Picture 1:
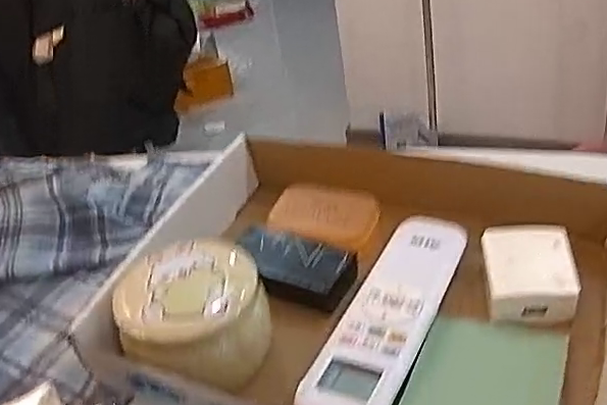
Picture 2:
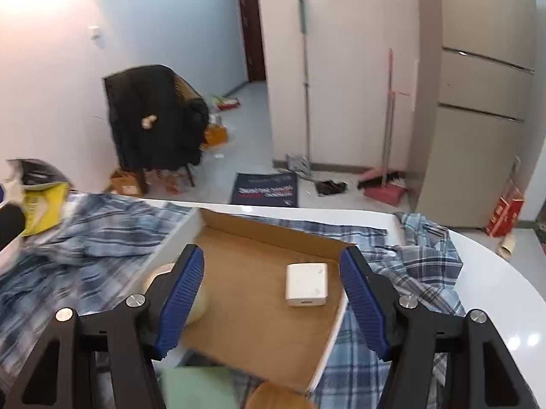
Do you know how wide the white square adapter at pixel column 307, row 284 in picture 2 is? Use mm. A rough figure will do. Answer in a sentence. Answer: It measures about 49 mm.
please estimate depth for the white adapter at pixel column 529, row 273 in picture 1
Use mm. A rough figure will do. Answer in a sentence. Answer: I'd say 286 mm.
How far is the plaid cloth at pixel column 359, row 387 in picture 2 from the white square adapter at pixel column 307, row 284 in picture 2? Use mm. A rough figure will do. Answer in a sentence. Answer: The distance is about 136 mm.
